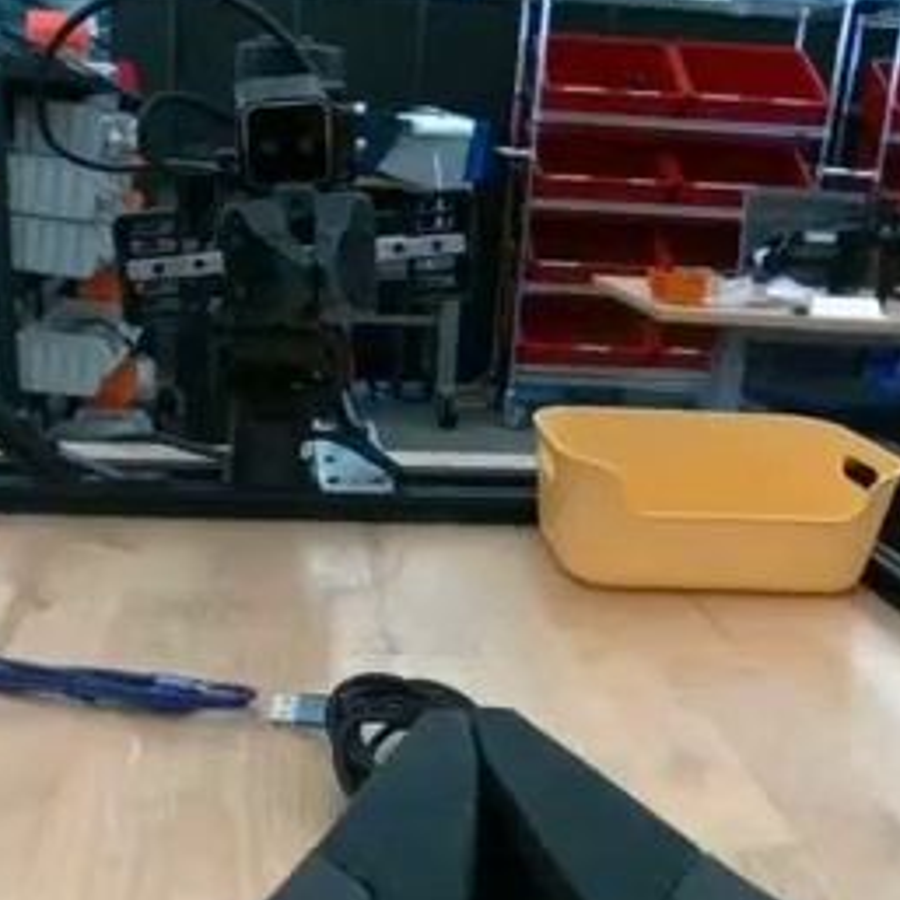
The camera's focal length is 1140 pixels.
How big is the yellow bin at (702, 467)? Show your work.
Actual span ≈ 19.4 cm
Edges: (541, 495), (888, 507)
Span in the image = √((888 − 541)² + (507 − 495)²) = 347 px
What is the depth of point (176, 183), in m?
0.58
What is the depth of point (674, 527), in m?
0.63
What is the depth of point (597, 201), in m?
4.23
